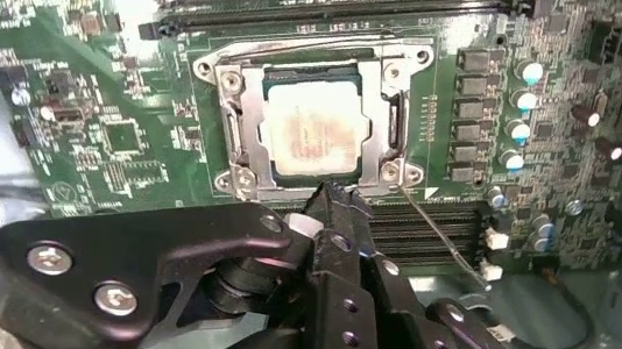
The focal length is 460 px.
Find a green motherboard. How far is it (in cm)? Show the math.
Pixel: (168, 82)
Endpoints: (13, 114), (620, 114)
Span in the image = 620 − 13 = 607 px
Real span ≈ 27.9 cm
Distance = focal length × real span / span in the image = 460 × 27.9 / 607 = 21.1 cm
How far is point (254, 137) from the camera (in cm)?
21.1
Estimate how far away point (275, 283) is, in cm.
11.1
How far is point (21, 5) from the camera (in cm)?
19.0
